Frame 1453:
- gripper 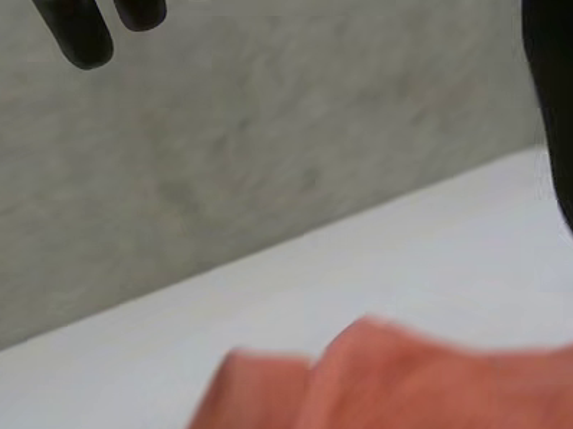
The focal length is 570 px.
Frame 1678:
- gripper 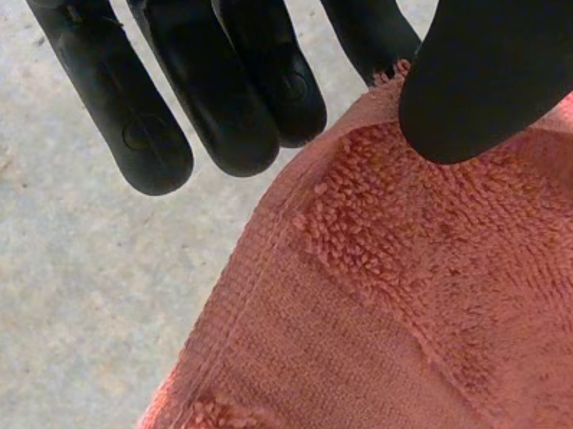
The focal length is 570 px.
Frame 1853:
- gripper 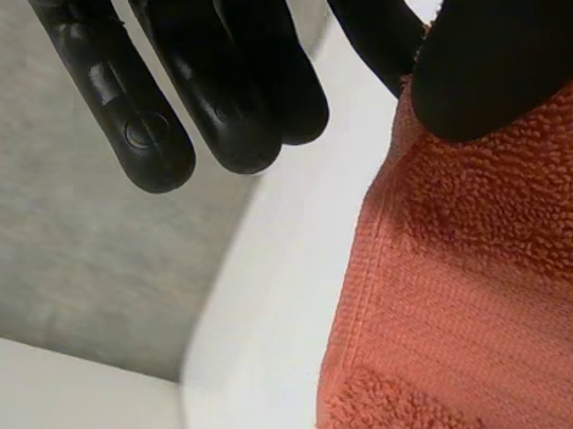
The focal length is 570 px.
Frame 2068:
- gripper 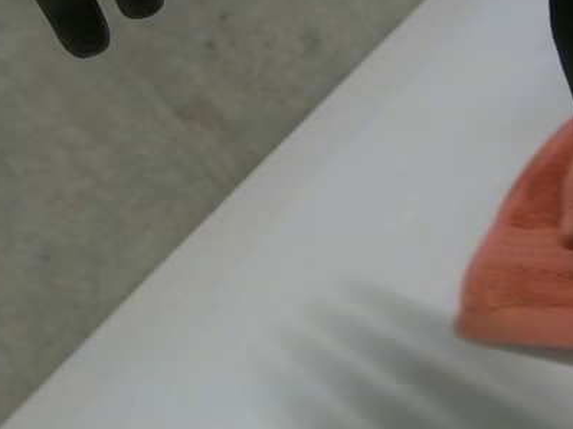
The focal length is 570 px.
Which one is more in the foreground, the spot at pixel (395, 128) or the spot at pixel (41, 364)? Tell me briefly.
The spot at pixel (395, 128) is in front.
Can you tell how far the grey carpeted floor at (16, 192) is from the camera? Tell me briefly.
Estimated at 61.8 cm.
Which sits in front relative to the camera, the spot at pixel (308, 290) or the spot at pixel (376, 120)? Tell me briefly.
the spot at pixel (308, 290)
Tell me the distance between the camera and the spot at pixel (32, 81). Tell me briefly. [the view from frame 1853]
About 50.3 cm.
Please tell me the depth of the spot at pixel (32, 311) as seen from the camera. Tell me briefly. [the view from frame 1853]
Roughly 55.9 cm.
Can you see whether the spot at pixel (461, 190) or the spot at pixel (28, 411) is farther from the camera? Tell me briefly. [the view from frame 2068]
My answer is the spot at pixel (28, 411).
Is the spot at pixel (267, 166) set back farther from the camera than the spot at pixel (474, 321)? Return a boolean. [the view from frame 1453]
True
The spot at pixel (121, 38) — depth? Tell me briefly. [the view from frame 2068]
Maybe 64.1 cm.
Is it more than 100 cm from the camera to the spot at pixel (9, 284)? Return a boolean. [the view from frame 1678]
False
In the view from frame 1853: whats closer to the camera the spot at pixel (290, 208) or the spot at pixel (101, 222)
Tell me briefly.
I'd say the spot at pixel (290, 208).
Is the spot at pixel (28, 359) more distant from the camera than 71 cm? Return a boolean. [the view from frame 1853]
False
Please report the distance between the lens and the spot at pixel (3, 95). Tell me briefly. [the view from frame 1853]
Estimated at 50.0 cm.
